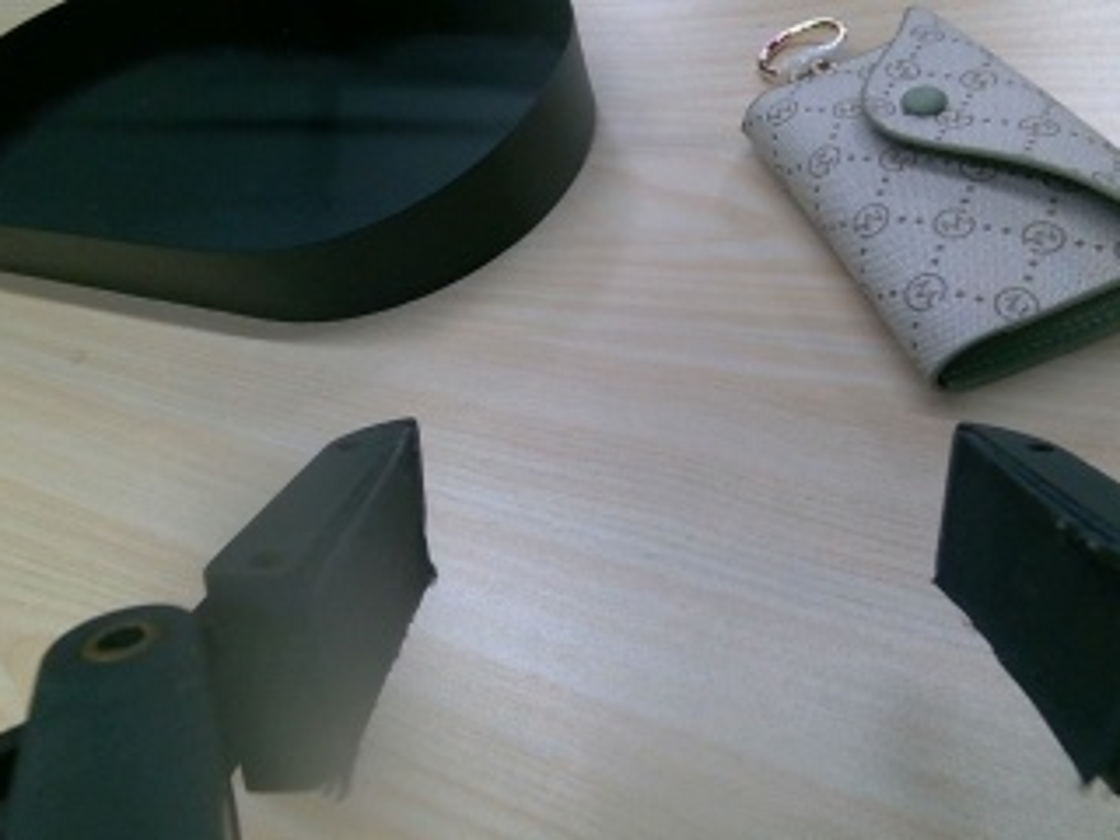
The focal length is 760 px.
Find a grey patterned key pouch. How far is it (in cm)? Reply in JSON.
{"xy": [999, 194], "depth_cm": 16.7}
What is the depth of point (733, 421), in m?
0.176
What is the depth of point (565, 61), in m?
0.223
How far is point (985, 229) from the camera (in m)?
0.164
